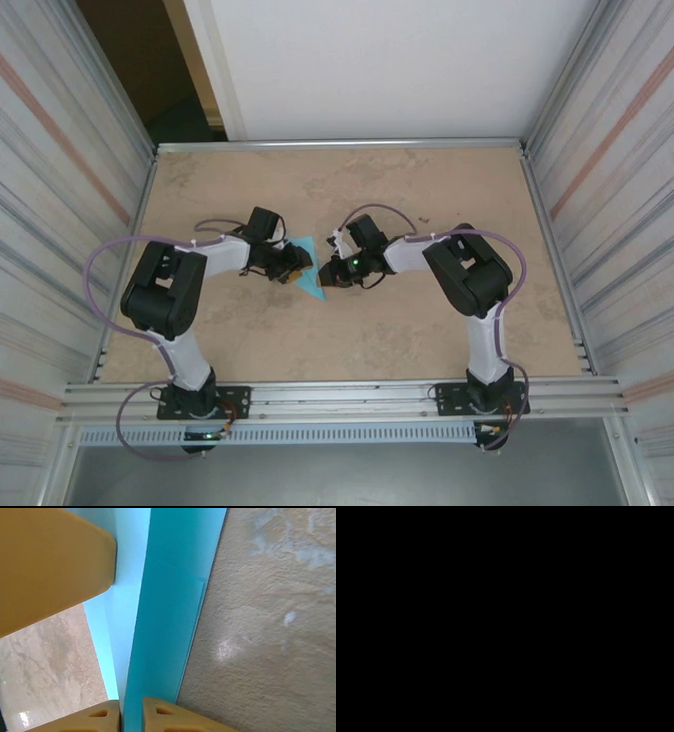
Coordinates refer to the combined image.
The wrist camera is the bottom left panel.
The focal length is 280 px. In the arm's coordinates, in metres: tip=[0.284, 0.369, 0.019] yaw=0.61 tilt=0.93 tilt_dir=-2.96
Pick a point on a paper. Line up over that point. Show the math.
Paper: pixel (179, 550)
Where the gripper would land: (132, 710)
Error right in the image: about 0.017 m
Error up in the image: about 0.053 m
Image right, in the arm's axes = (cos(yaw), sin(yaw)) = (cos(0.61), sin(0.61)) = (0.820, 0.573)
Image up, in the arm's axes = (-sin(yaw), cos(yaw)) = (-0.573, 0.820)
Move = error right * image right + error up * image up = 0.017 * (0.820, 0.573) + 0.053 * (-0.573, 0.820) = (-0.016, 0.053) m
Target = tip + move = (0.284, 0.369) + (-0.016, 0.053) = (0.268, 0.422) m
Length of the move = sqrt((-0.016)^2 + 0.053^2) = 0.055 m
Already lined up (within 0.02 m)? 0.055 >= 0.02, so no
